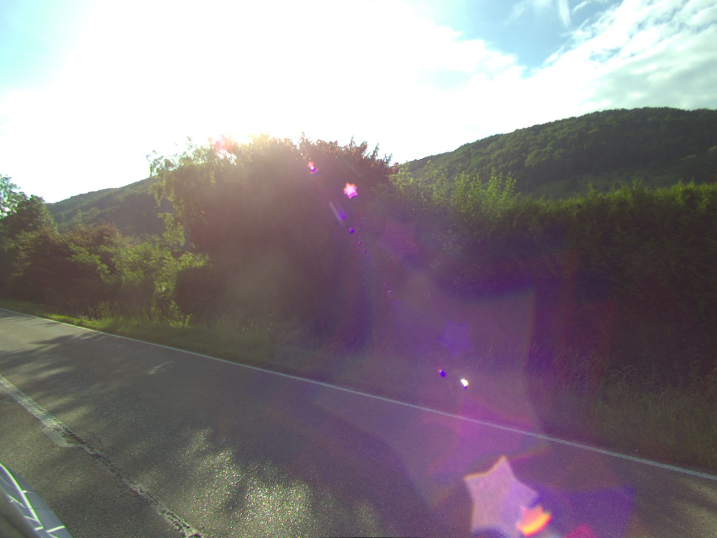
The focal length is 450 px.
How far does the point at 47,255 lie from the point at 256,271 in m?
18.4

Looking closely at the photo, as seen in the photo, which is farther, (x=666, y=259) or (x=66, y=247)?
(x=66, y=247)

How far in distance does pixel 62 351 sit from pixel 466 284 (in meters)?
8.35

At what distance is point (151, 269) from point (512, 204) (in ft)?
62.7

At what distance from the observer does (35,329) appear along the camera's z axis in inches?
527

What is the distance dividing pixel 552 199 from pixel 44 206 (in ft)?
218

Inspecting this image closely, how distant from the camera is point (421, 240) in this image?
1057cm

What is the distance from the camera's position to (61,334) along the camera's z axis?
40.0 feet

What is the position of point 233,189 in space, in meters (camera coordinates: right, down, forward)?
(-4.18, -2.57, 15.11)

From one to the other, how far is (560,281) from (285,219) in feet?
29.0

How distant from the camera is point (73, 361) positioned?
807 cm

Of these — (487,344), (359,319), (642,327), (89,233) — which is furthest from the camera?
(89,233)

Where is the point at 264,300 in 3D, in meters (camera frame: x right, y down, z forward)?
(-3.54, 1.15, 17.06)

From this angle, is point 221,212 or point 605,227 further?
point 221,212

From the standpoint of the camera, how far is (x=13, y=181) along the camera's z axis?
53.8 metres

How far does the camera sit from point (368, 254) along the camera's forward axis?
1089cm

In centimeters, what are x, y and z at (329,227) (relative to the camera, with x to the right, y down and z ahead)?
(-87, -120, 1352)

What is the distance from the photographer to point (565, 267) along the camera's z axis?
8.66m

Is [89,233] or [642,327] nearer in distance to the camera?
[642,327]

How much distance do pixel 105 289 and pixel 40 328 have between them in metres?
7.93

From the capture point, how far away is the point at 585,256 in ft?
27.7

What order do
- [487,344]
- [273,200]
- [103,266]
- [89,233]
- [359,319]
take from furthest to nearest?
1. [89,233]
2. [103,266]
3. [273,200]
4. [359,319]
5. [487,344]

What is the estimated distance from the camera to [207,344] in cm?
934
